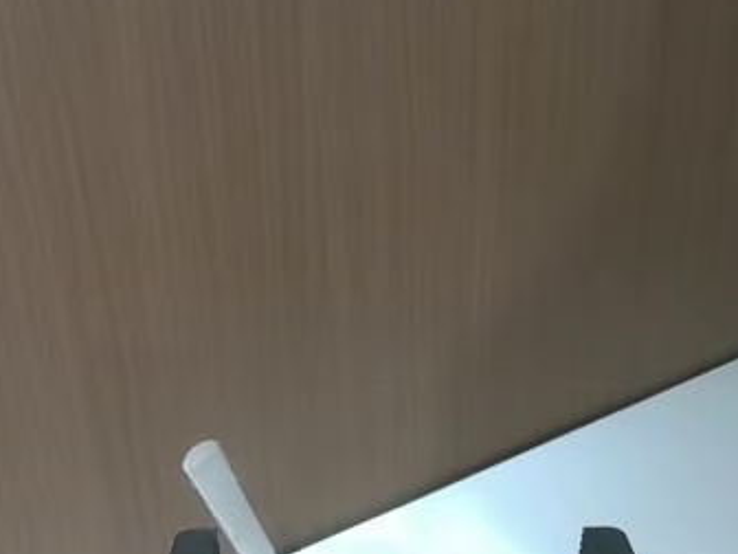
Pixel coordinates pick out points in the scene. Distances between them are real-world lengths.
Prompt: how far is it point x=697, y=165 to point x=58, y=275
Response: roughly 0.465 m

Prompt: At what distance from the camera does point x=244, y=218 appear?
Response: roughly 0.433 m

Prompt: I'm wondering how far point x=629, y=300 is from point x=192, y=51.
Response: roughly 0.379 m

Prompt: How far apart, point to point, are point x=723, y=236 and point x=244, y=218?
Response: roughly 0.427 m

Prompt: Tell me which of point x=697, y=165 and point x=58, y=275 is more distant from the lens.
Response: point x=697, y=165

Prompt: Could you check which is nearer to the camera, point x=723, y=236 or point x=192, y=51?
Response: point x=192, y=51

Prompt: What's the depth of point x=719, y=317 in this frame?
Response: roughly 0.717 m

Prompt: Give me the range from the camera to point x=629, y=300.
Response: roughly 0.637 m

